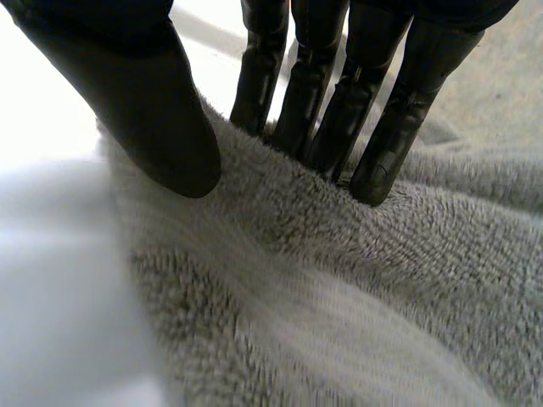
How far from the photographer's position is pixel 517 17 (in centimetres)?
58.4

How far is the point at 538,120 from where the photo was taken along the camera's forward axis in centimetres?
55.5

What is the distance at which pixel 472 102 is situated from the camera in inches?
24.96

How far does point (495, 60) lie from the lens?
60.7 cm

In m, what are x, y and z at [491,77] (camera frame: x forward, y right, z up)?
(0.610, 0.412, 0.227)

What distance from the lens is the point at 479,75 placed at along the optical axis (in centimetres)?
62.6

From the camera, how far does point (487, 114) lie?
2.011 feet

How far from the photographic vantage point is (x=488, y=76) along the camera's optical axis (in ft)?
2.015

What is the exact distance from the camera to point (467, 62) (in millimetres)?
643

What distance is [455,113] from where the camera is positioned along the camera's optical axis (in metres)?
0.656
